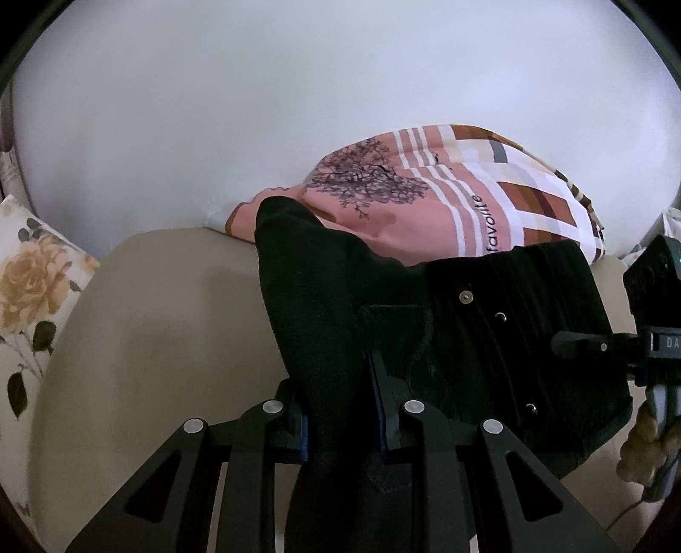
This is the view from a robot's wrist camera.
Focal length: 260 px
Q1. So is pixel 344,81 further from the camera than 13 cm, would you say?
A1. Yes

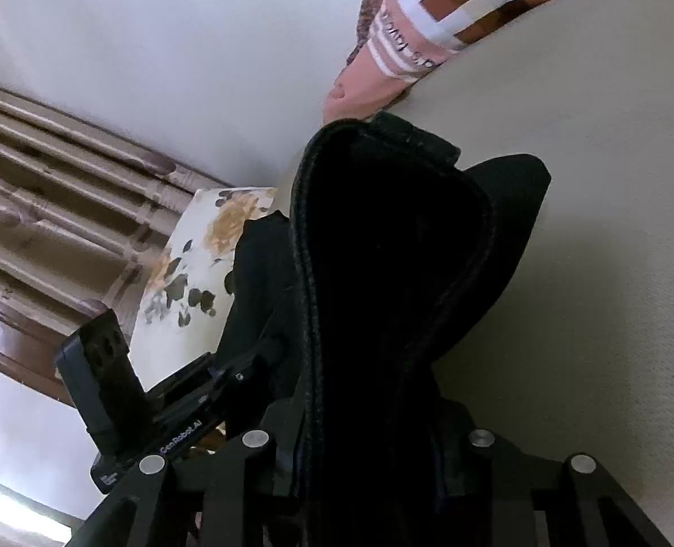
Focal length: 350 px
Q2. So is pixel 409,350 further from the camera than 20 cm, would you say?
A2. No

